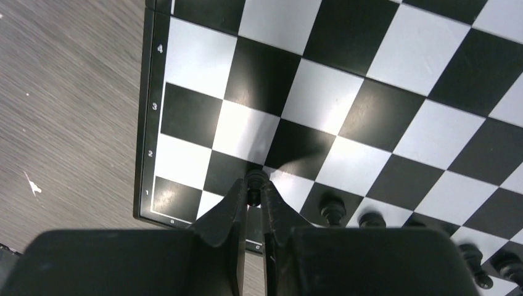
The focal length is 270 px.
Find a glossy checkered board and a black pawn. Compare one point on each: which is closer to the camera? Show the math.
Glossy checkered board: at (353, 95), depth ≈ 13.1 cm
Black pawn: at (371, 220), depth ≈ 16.2 cm
Compare the depths: 13.1 < 16.2
Answer: glossy checkered board
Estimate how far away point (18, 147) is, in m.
0.19
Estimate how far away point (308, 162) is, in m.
0.15
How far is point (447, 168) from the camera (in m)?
0.14
